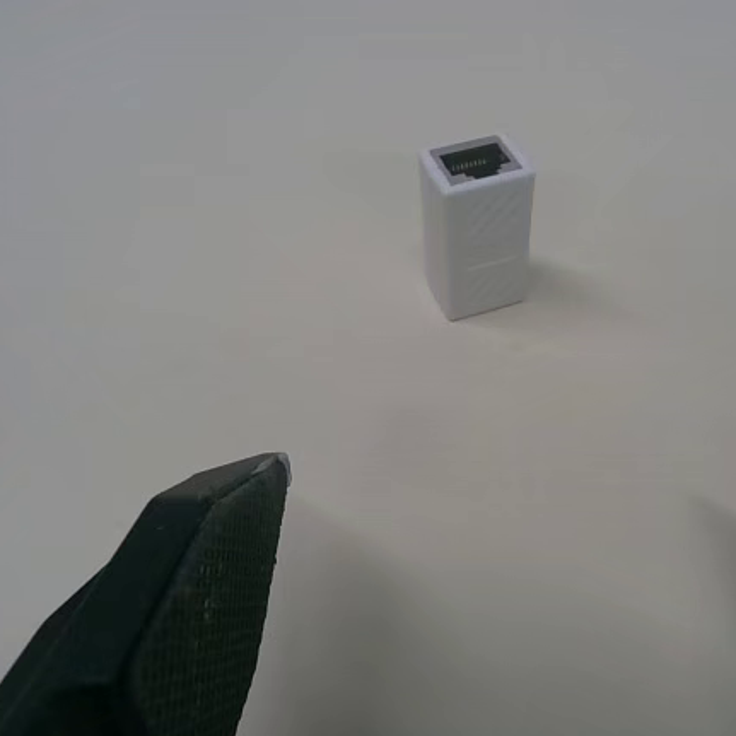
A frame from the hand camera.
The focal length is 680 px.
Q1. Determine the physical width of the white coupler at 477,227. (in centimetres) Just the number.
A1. 2.3

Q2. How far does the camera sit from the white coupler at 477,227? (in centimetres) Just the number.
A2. 13.8

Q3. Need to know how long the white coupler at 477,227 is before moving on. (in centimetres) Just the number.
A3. 3.9

